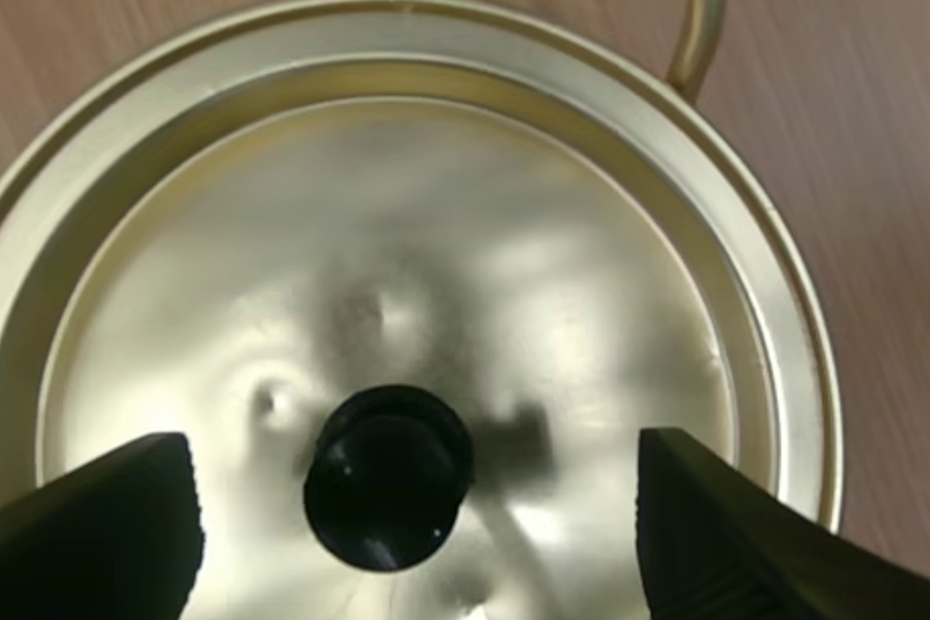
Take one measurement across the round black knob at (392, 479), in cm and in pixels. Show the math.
Real size ≈ 2.5 cm
Edges: (314, 446), (460, 509)
Size in the image = √((460 − 314)² + (509 − 446)²) = 159 px
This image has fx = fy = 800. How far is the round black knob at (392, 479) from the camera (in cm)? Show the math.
Distance = focal length × real size / size in the image = 800 × 2.5 / 159 = 12.6 cm
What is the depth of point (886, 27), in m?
0.226
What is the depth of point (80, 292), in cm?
15.3
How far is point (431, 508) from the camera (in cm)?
12.2
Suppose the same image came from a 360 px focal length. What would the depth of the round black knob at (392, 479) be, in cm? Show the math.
Distance = focal length × real size / size in the image = 360 × 2.5 / 159 = 5.7 cm
